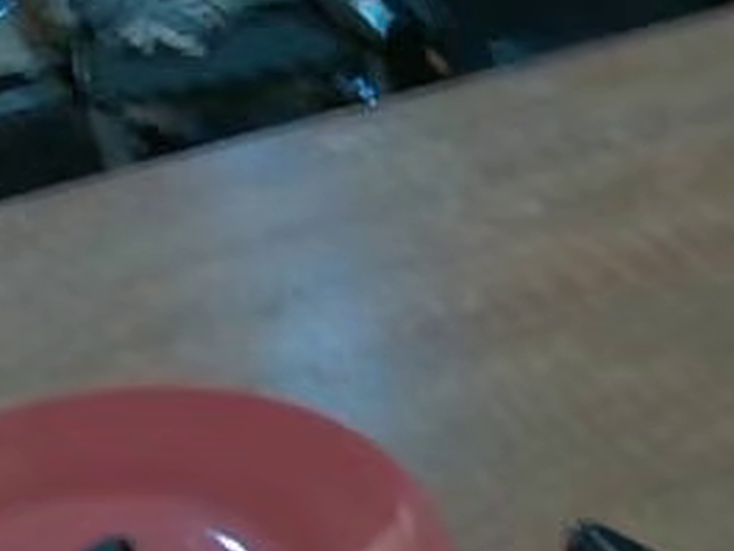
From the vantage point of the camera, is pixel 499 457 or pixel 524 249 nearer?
pixel 499 457

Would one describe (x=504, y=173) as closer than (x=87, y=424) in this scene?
No

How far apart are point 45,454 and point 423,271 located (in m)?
0.164

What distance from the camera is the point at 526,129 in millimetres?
543

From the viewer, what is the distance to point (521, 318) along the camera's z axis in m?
0.389

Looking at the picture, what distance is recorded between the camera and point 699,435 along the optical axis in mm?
315

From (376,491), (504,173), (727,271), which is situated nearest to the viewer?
(376,491)

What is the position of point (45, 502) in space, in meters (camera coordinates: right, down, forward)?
(-0.090, 0.063, 0.311)

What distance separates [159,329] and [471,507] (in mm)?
163

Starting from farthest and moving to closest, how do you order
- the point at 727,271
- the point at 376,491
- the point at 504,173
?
1. the point at 504,173
2. the point at 727,271
3. the point at 376,491

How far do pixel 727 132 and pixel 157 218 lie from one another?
0.244 meters

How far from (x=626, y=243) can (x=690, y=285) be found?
4.0cm

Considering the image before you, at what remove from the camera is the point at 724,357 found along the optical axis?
349mm

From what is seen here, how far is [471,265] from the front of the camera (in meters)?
0.429

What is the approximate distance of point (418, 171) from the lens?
20.43 inches

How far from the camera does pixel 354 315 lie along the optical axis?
16.12 inches

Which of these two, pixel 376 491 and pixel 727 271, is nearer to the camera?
pixel 376 491

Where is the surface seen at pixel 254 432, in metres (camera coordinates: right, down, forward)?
(-0.031, 0.044, 0.318)

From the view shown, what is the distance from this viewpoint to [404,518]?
0.902ft

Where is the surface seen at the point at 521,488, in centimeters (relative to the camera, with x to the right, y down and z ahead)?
(4.1, 5.7, 30.6)

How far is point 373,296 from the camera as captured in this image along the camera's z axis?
41.8cm

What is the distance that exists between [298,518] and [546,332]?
0.125 meters

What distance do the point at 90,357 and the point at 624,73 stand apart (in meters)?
0.312
